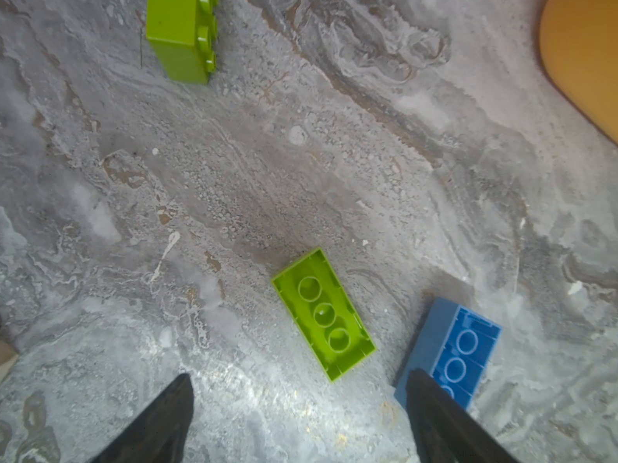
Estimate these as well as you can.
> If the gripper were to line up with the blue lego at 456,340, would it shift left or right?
right
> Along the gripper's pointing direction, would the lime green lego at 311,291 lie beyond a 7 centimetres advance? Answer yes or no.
no
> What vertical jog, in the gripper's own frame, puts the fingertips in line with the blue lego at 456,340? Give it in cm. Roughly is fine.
3 centimetres down
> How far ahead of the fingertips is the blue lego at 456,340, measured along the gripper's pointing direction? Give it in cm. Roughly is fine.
4 centimetres
